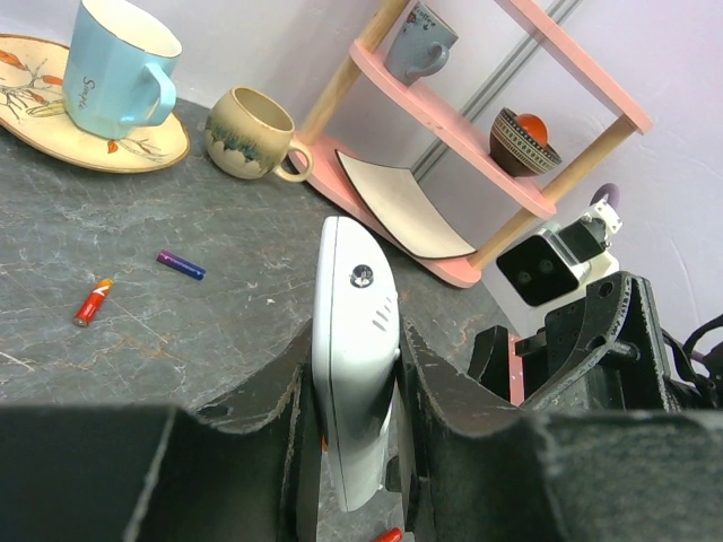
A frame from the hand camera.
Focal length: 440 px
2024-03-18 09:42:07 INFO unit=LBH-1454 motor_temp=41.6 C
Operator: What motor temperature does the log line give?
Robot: 41.6 C
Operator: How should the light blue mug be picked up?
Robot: By its handle, keeping it upright
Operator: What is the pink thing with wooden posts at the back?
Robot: It is a small shelf with pink boards.
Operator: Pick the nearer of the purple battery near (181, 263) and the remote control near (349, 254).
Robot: the remote control
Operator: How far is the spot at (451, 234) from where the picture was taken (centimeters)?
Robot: roughly 76.8 centimeters
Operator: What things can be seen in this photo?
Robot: Mugs, plates, a bowl, batteries, a shelf, robot grippers, a white held object
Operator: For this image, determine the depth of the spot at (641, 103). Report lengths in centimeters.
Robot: roughly 70.7 centimeters
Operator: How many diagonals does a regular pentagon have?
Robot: A regular pentagon has five diagonals.
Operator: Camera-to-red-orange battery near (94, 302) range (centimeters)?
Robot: roughly 32.3 centimeters
